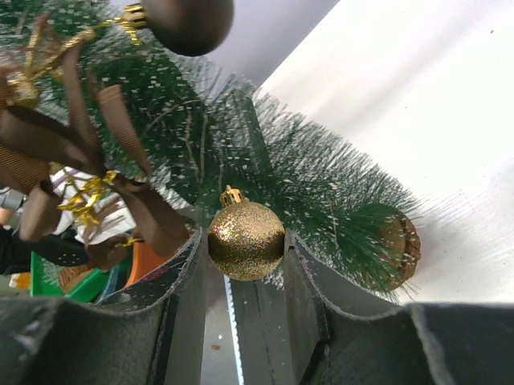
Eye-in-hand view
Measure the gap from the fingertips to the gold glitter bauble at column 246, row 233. Something like 0.8 cm.
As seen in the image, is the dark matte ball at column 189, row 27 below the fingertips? No.
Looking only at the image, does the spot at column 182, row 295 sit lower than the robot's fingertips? Yes.
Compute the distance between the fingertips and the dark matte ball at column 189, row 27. 10.5 cm in a straight line.
